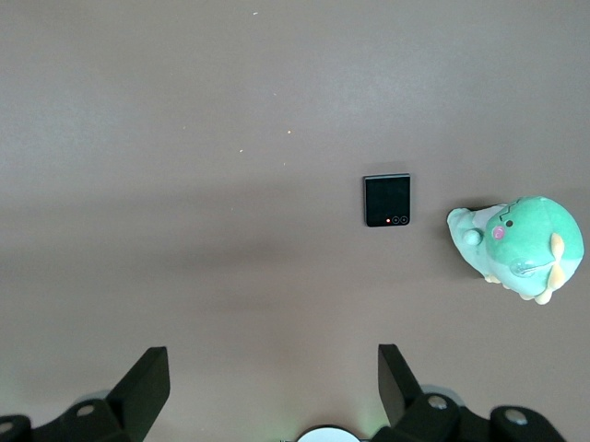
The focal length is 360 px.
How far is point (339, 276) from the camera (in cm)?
62.3
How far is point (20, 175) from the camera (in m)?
0.608
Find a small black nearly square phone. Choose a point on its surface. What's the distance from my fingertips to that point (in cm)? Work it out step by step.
Where the fingertips would meet: at (273, 352), depth ≈ 16.4 cm
Small black nearly square phone: at (385, 191), depth ≈ 57.3 cm
Forward = object depth − fingertip depth = 57.3 − 16.4 = 40.9 cm
Right of the fingertips ≈ 15.3 cm
Down from the fingertips ≈ -11.0 cm
Distance = √(forward² + right² + down²) = √(40.9² + 15.3² + (-11.0)²) = 45.0 cm
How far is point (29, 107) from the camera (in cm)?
57.8
